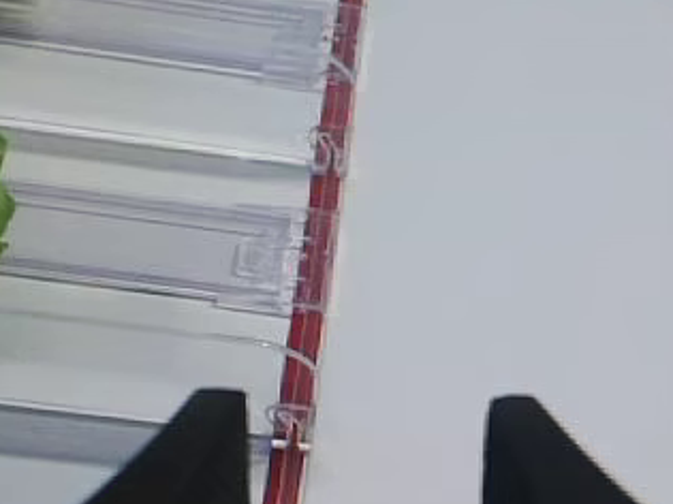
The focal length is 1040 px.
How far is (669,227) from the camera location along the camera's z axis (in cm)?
37.5

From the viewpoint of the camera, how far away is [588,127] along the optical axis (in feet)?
1.310

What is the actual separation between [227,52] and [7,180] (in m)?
0.098

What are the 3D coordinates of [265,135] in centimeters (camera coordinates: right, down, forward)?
(-2.6, -4.3, 38.2)

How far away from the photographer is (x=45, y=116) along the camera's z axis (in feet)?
1.241

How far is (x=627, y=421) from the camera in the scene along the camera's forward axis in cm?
32.9

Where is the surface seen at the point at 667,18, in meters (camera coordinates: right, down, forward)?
(0.141, -0.100, 0.439)

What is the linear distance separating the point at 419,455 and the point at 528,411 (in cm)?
21.2

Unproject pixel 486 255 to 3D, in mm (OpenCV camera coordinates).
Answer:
(52, 1, 360)

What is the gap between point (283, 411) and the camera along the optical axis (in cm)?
32.0

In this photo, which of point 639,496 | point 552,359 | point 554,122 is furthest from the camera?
point 554,122

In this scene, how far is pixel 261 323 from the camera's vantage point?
0.337 meters

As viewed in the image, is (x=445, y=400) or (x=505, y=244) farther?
(x=505, y=244)

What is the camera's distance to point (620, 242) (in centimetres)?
36.9

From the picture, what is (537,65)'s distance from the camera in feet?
1.364

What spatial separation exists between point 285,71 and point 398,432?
15.4 cm

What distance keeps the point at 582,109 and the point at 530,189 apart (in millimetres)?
48

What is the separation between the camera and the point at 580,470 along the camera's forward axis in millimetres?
98

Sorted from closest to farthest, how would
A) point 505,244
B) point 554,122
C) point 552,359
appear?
point 552,359, point 505,244, point 554,122

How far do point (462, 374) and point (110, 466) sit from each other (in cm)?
11.1

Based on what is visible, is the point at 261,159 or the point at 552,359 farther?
the point at 261,159

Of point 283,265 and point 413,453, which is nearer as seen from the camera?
point 413,453

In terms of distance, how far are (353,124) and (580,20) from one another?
4.61 inches
